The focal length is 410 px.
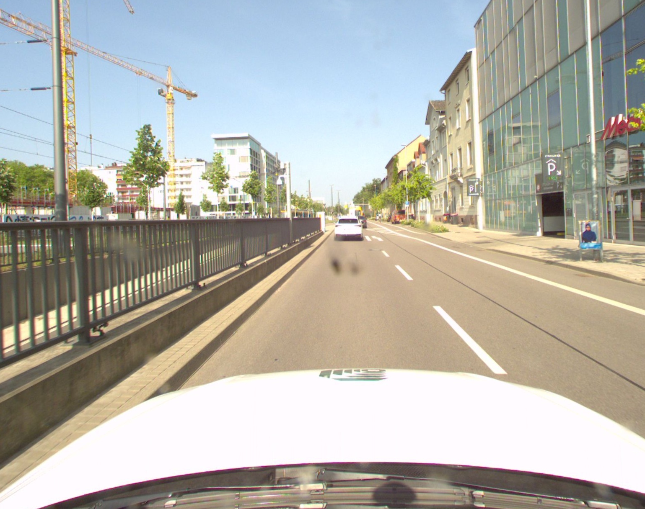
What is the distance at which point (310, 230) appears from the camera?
23.0 metres

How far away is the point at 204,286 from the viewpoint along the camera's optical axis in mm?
6073

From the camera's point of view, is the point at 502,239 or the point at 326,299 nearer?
the point at 326,299

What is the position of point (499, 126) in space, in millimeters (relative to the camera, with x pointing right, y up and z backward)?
(13174, 9375, -28767)

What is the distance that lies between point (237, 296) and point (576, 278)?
8179 millimetres

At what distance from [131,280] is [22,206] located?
216 ft

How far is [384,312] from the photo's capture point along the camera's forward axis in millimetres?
6688

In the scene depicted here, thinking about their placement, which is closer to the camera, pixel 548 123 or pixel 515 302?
pixel 515 302

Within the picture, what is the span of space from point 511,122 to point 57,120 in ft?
83.6

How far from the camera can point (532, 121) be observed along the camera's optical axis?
76.7ft

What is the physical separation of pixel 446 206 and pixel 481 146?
14787 mm

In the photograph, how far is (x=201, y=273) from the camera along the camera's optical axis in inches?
246

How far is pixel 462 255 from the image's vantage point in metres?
16.2

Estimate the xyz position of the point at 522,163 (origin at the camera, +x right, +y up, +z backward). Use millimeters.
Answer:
(12976, 5784, -25133)

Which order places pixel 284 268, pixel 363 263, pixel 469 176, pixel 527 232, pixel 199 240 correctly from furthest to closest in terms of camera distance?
pixel 469 176
pixel 527 232
pixel 363 263
pixel 284 268
pixel 199 240

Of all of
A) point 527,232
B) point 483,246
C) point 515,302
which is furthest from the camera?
point 527,232

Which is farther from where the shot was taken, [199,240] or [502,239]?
[502,239]

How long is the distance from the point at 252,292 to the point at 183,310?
107 inches

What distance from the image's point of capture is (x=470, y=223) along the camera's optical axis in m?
36.8

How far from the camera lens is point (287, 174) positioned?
15.1m

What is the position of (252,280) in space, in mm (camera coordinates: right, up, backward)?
(-1421, -500, -8542)

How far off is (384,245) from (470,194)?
605 inches

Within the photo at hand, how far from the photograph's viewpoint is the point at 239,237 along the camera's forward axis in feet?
27.3
